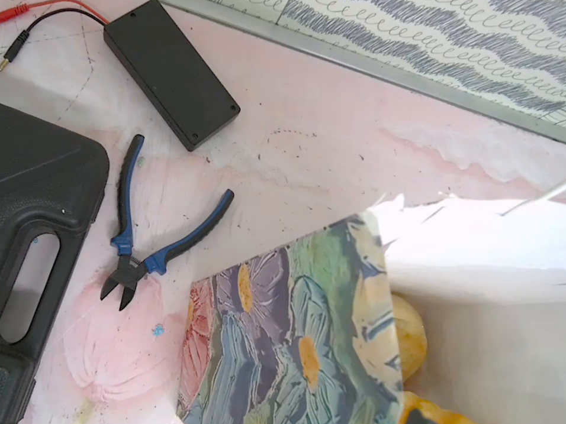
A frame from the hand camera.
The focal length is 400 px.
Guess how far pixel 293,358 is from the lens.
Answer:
Around 17.6 cm.
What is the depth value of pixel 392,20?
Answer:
Around 48.8 cm.
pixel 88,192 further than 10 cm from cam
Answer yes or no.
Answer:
Yes.
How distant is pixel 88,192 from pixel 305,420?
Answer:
Around 22.4 cm.
